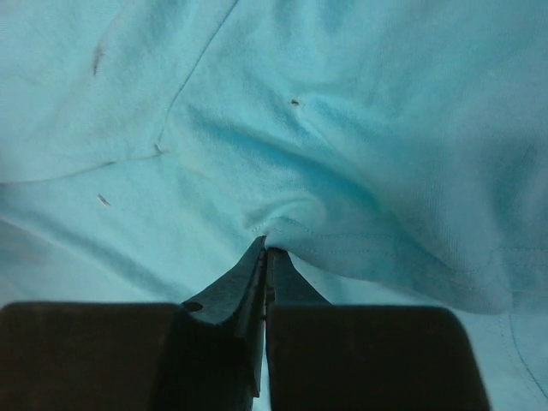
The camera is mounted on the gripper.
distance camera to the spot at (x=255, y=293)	9 cm
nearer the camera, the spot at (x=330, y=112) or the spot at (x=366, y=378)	The spot at (x=366, y=378)
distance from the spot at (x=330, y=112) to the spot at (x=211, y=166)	6 cm
